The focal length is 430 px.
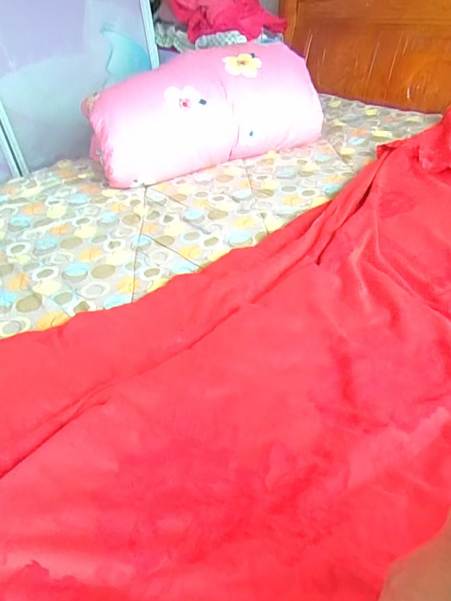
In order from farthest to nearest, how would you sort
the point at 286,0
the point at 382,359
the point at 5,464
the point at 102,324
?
1. the point at 286,0
2. the point at 102,324
3. the point at 382,359
4. the point at 5,464

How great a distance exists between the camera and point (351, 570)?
451mm

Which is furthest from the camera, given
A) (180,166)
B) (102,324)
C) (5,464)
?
(180,166)

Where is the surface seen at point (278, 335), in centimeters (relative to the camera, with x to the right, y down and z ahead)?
(10.1, 6.6, 80.1)

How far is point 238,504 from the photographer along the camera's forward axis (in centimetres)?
55.9

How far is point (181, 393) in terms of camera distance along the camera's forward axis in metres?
0.71

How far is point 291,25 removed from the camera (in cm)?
216.1

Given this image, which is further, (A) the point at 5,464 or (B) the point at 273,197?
(B) the point at 273,197

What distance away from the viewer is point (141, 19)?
200.2cm

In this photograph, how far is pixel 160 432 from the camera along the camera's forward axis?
0.65m

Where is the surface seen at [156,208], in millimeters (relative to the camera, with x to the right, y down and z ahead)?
(-212, -284, 1313)

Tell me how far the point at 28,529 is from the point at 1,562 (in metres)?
0.04

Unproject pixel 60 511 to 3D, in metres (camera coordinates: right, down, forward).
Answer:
(-0.214, 0.273, 0.551)

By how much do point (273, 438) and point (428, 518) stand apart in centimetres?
22.6

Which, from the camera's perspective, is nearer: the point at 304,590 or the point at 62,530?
the point at 304,590

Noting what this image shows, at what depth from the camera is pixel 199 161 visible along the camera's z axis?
1488 millimetres

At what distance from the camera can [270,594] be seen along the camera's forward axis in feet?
1.48

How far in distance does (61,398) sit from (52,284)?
0.39 metres

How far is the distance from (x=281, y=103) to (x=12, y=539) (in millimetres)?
1522

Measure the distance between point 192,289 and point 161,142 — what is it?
0.68 metres

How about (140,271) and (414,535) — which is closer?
(414,535)

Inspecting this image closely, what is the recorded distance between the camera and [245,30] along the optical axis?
183.9 cm

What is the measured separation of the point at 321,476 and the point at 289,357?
0.23m
